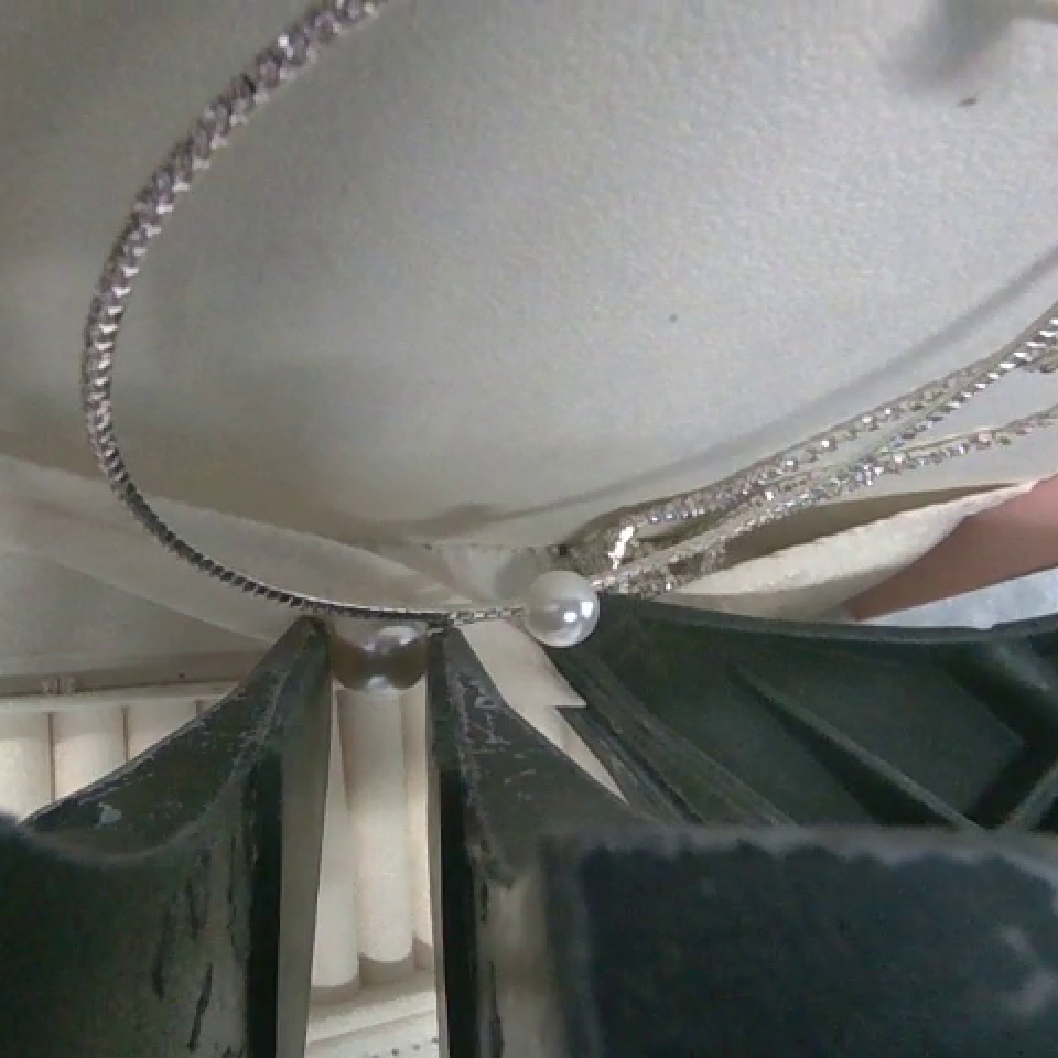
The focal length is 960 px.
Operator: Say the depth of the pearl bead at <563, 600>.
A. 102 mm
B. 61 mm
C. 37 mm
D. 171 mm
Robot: D
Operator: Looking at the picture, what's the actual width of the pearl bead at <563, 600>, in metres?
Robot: 0.013 m
